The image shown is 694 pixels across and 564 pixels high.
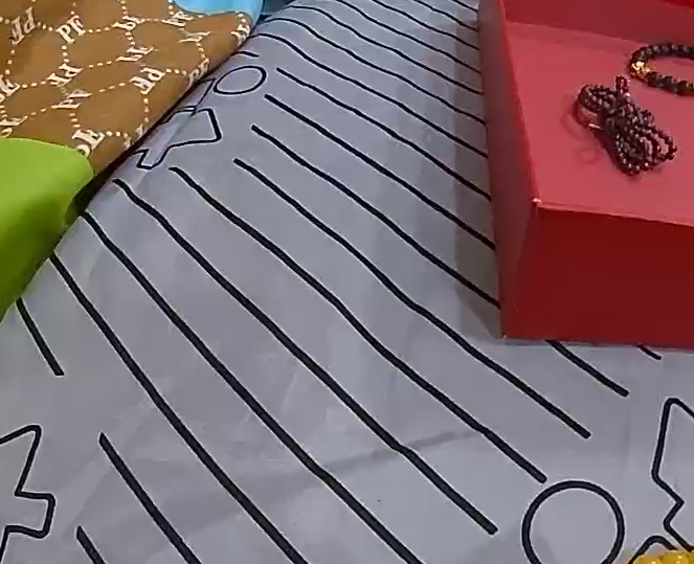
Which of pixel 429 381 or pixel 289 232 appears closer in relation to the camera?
pixel 429 381

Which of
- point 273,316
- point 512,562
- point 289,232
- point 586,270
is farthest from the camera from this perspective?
point 289,232

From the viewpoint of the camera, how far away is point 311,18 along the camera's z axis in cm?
33.1

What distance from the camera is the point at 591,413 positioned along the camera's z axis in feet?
0.516

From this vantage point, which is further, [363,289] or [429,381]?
[363,289]

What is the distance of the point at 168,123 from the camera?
10.46 inches

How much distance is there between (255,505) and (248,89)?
192 mm

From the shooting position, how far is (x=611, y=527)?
0.135m

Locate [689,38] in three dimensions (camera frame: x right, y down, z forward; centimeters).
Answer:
(18.4, -15.1, 31.7)

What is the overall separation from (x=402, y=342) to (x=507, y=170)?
5.9 centimetres

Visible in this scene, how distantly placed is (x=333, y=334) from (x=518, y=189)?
63 millimetres

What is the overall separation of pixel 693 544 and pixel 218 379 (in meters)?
0.130

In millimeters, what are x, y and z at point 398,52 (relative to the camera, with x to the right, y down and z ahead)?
(20, -113, 304)

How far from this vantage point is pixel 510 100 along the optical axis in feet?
0.614

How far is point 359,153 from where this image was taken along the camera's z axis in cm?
23.9

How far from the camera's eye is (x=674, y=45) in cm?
31.4

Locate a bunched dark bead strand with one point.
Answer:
(622, 132)

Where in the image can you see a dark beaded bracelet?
[685,69]

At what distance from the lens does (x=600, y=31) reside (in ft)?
1.069
